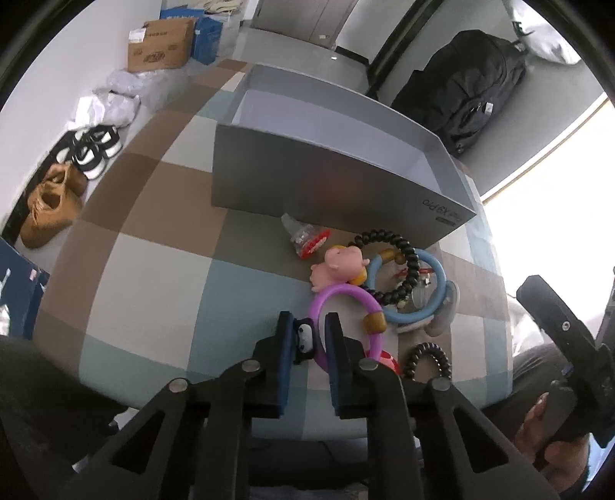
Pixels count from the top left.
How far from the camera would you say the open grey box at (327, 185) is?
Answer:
Roughly 12.4 cm
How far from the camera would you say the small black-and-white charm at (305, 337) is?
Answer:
Roughly 10.9 cm
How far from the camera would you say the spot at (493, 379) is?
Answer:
Roughly 16.6 cm
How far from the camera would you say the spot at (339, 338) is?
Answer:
Roughly 9.5 cm
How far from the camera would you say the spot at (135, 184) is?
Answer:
Roughly 12.1 cm
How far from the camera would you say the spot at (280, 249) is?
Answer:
Roughly 14.3 cm
